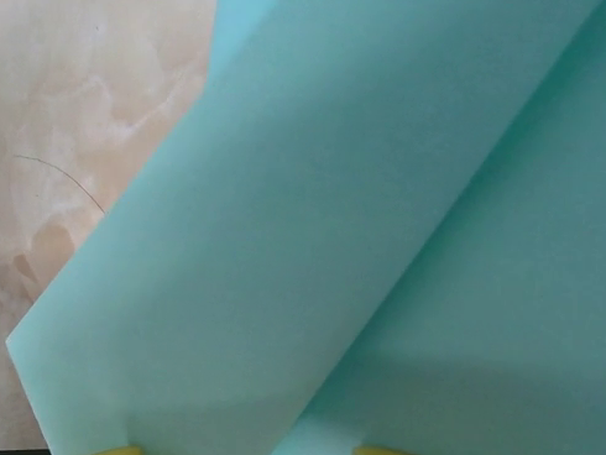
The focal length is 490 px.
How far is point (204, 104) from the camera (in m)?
0.077
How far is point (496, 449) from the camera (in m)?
0.075
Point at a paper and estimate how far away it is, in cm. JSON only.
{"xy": [198, 320], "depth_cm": 8.4}
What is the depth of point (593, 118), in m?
0.059
